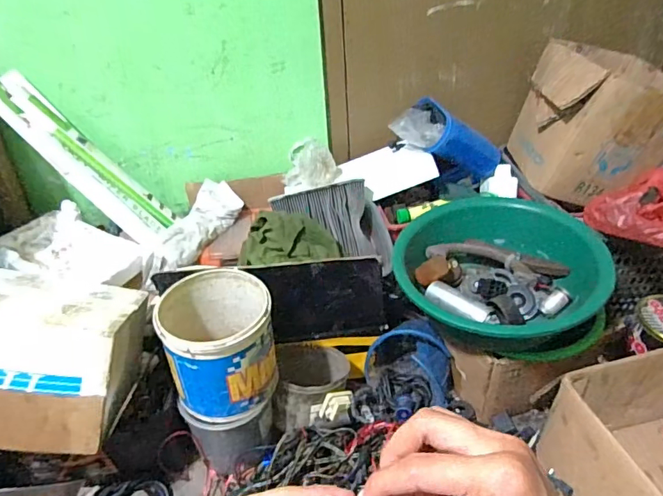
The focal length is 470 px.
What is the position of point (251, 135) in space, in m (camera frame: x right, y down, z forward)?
(-0.188, -0.264, 1.091)

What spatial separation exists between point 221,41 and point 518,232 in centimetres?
72.8

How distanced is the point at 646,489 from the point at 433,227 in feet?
1.74

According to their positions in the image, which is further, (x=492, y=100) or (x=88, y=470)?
(x=492, y=100)

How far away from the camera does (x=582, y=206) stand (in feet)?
3.09

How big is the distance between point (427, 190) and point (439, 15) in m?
0.39

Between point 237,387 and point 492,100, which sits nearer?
point 237,387

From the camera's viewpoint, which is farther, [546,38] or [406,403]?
[546,38]

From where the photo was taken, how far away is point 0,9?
87.0cm

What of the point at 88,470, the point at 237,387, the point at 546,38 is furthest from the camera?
the point at 546,38

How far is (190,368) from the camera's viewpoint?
0.72 meters

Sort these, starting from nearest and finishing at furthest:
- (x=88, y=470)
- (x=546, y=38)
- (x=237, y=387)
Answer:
(x=237, y=387) < (x=88, y=470) < (x=546, y=38)

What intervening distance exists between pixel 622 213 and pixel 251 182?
783 mm

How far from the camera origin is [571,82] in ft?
2.92

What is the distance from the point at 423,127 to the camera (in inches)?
39.74

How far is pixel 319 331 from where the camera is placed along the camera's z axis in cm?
92.9

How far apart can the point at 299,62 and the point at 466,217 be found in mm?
484

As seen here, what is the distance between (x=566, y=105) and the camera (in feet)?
2.91

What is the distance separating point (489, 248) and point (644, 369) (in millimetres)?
338

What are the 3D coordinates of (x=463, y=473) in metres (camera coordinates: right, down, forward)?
(0.066, 0.113, 0.235)

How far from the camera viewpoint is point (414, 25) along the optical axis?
3.371 feet

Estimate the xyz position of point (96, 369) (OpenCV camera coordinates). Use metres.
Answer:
(-0.332, 0.172, 0.661)

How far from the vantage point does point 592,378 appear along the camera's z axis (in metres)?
0.77
